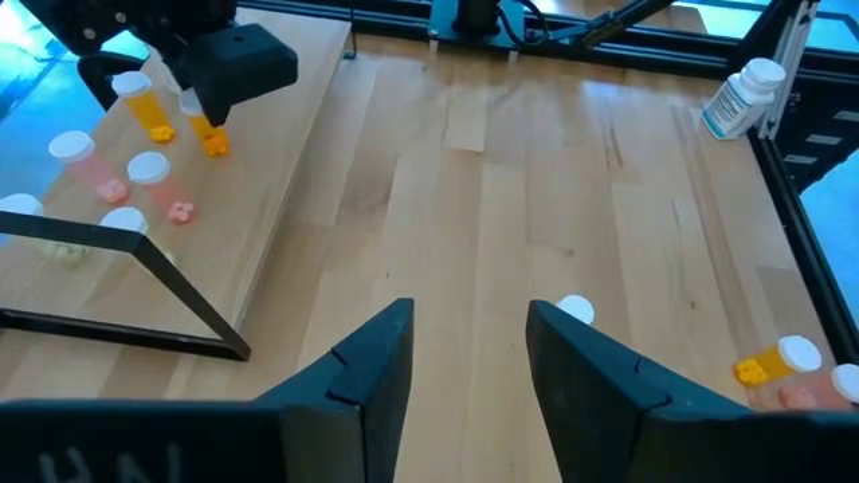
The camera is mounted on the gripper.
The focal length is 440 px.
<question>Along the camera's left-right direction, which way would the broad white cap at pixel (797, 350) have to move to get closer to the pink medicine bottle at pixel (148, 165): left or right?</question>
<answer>Left</answer>
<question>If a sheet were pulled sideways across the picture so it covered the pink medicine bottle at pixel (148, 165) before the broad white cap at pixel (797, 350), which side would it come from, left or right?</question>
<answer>Left</answer>
